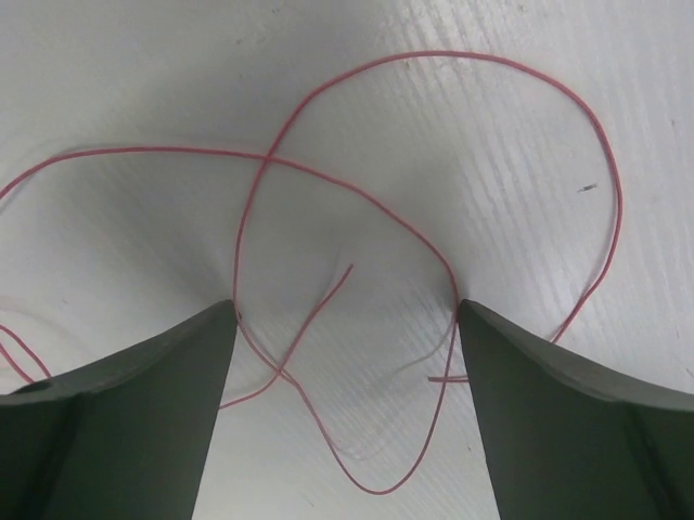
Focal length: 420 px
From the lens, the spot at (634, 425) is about 6 centimetres away.
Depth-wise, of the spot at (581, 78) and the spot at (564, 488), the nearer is the spot at (564, 488).
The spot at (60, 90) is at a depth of 12 centimetres.
